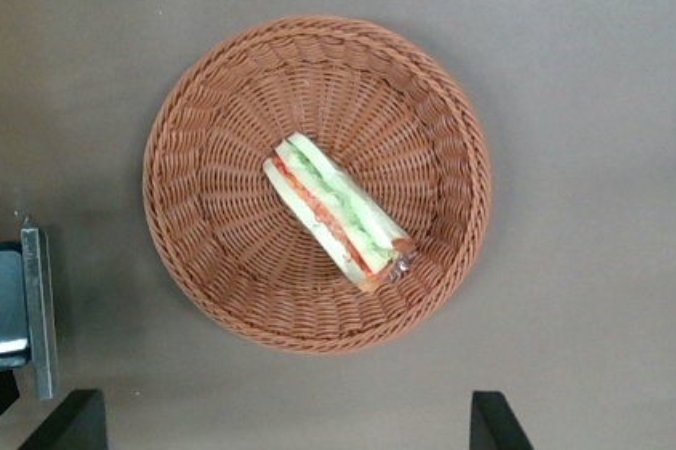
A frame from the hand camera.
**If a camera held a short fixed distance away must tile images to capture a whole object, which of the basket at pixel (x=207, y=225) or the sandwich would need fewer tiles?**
the sandwich

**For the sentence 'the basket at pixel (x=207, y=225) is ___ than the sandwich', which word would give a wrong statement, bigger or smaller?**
smaller

